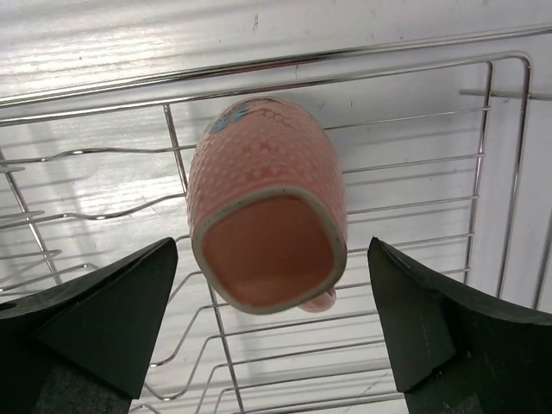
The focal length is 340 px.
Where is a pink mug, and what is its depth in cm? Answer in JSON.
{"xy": [267, 207], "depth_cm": 11.2}
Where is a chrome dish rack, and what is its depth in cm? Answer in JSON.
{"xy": [345, 73], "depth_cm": 22.2}
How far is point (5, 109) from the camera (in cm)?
21.9
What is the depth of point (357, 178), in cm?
25.1
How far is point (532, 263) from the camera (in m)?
0.288
